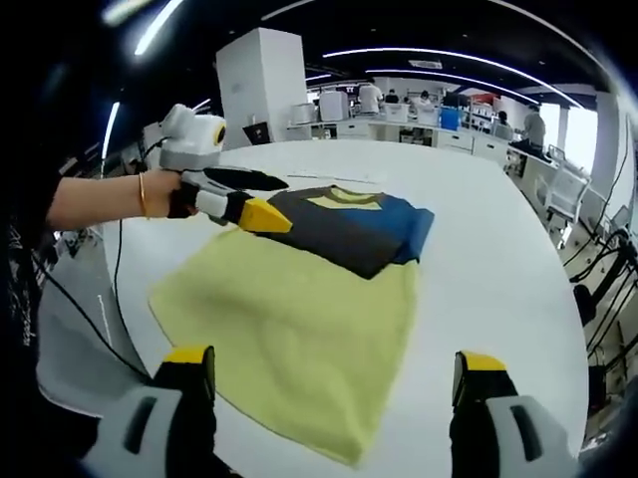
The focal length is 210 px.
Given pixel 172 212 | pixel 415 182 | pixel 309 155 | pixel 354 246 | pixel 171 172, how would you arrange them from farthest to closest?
pixel 309 155, pixel 415 182, pixel 354 246, pixel 172 212, pixel 171 172

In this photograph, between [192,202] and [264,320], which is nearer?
[192,202]

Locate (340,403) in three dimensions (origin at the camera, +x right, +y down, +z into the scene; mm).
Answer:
(9, 126, 144)

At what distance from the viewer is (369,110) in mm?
3528

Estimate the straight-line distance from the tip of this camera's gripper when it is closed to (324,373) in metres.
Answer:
0.068

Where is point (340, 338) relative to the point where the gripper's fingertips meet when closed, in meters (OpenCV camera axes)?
(-0.001, 0.028, 0.069)

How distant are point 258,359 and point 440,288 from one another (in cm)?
22.1

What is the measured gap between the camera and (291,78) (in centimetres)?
231.2

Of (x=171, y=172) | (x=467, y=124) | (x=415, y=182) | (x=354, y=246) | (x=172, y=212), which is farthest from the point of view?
(x=467, y=124)

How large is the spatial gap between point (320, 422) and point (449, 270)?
0.776 ft

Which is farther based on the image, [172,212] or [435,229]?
[435,229]

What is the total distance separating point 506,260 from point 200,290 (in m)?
0.472

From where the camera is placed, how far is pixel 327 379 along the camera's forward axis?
163 millimetres

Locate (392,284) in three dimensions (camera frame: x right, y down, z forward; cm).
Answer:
(7.5, 3.6, 24.2)

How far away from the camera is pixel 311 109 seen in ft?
7.288

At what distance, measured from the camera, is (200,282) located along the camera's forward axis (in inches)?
10.88

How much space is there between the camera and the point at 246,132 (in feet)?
7.527

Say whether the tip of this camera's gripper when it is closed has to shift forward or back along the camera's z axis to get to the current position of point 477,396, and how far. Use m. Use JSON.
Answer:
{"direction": "back", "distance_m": 0.076}

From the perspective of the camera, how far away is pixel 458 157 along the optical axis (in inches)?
27.50

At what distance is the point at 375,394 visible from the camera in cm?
14.7

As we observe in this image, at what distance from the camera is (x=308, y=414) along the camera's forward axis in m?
0.138

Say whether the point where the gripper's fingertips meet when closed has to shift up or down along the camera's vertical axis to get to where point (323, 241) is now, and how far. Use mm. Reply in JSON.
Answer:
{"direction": "up", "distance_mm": 75}

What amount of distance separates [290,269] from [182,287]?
182mm

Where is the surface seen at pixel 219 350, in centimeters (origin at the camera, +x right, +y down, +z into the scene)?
(-12.1, 10.6, 19.1)

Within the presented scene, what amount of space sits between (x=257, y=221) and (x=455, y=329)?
0.230m

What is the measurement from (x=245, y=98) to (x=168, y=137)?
3.135m
